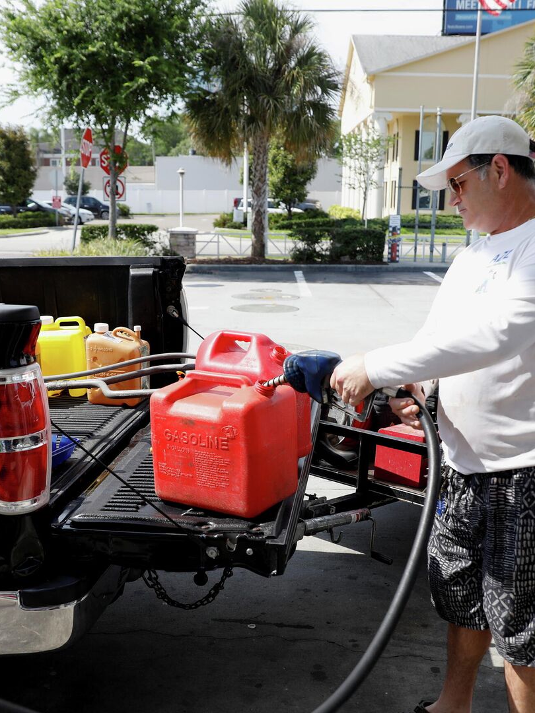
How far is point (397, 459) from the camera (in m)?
3.656
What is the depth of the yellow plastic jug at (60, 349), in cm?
395.9
